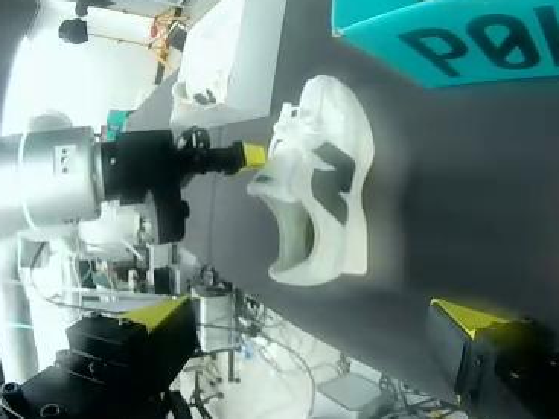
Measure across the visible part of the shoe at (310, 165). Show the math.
Real size ≈ 27.9 cm
Edge pixels: (304, 286), (315, 77)
Size in pixels = √((315 - 304)² + (286 - 77)²) = 209 px
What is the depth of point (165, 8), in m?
4.293
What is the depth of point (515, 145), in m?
0.277
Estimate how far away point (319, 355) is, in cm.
154.6
